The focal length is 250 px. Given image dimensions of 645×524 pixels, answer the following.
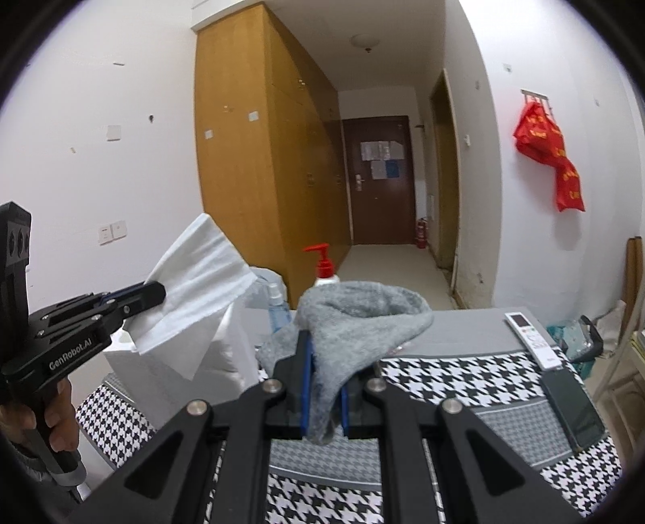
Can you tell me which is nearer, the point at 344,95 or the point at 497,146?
the point at 497,146

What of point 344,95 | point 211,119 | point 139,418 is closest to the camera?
point 139,418

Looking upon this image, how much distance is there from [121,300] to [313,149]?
226.0 cm

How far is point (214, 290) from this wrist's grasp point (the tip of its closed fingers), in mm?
107

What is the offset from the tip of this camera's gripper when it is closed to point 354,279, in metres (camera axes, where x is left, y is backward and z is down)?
(-0.335, -2.539, 0.024)

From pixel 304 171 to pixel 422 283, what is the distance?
1578mm

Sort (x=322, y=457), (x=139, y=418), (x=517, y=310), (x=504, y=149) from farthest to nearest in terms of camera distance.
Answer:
(x=504, y=149) > (x=517, y=310) > (x=139, y=418) > (x=322, y=457)

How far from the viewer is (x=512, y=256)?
1058 mm

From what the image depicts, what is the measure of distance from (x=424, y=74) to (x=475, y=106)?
5.773ft

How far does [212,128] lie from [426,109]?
2.553 metres

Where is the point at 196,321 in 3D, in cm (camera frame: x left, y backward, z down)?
(9.8, -17.2, 3.6)

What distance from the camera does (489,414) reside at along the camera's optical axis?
245 mm

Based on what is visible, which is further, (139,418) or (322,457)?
(139,418)

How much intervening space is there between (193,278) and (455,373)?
1.288 ft

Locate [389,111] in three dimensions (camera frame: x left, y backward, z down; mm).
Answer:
(-1016, -3080, -2496)

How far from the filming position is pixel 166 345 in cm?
15.5

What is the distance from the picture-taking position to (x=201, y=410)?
0.190 feet

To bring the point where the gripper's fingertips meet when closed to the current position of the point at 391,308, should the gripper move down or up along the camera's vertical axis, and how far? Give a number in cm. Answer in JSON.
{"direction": "up", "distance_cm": 2.0}

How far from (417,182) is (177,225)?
10.832ft

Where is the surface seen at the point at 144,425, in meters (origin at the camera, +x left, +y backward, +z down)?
(0.294, -0.268, 0.248)

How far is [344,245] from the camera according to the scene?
3.411m

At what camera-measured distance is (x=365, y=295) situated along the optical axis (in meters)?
0.121

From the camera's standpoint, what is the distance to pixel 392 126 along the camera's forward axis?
3.162 meters

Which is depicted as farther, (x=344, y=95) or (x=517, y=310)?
(x=344, y=95)

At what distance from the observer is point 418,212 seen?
3.553m

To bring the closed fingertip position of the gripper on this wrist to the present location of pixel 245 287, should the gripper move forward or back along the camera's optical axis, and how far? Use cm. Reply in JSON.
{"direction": "forward", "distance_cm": 6.5}

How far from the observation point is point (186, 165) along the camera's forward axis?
1352 millimetres
